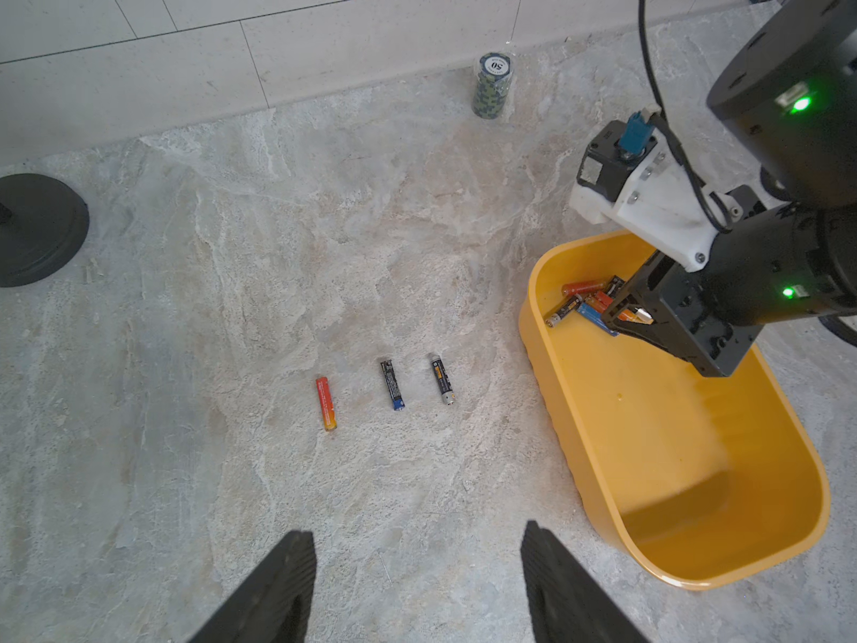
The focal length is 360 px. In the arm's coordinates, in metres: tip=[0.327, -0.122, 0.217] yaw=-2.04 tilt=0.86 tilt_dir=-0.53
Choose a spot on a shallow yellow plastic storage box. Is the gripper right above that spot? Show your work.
Shallow yellow plastic storage box: at (694, 463)
Where the gripper would land: (405, 506)
Offset right in the picture ≈ 0.248 m
Offset up in the picture ≈ 0.029 m
Picture right, in the arm's axes = (cos(yaw), sin(yaw)) = (cos(-2.04), sin(-2.04)) = (-0.452, -0.892)
Picture up, in the arm's axes = (-sin(yaw), cos(yaw)) = (0.892, -0.452)
Move = offset right × picture right + offset up × picture up = 0.248 × (-0.452, -0.892) + 0.029 × (0.892, -0.452) = (-0.086, -0.234) m
Goal = tip + move = (0.327, -0.122) + (-0.086, -0.234) = (0.241, -0.356) m
Distance to move = √((-0.086)² + (-0.234)²) = 0.249 m
Lined up (within 0.02 m)? 0.249 ≥ 0.02, so no
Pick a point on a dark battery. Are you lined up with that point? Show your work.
Dark battery: at (388, 363)
Where the gripper would land: (405, 506)
Offset right in the picture ≈ -0.018 m
Offset up in the picture ≈ 0.106 m
Picture right, in the arm's axes = (cos(yaw), sin(yaw)) = (cos(-2.04), sin(-2.04)) = (-0.452, -0.892)
Picture up, in the arm's axes = (-sin(yaw), cos(yaw)) = (0.892, -0.452)
Move = offset right × picture right + offset up × picture up = -0.018 × (-0.452, -0.892) + 0.106 × (0.892, -0.452) = (0.103, -0.032) m
Goal = tip + move = (0.327, -0.122) + (0.103, -0.032) = (0.430, -0.154) m
Distance to move = √(0.103² + (-0.032)²) = 0.108 m
Lined up (within 0.02 m)? 0.108 ≥ 0.02, so no
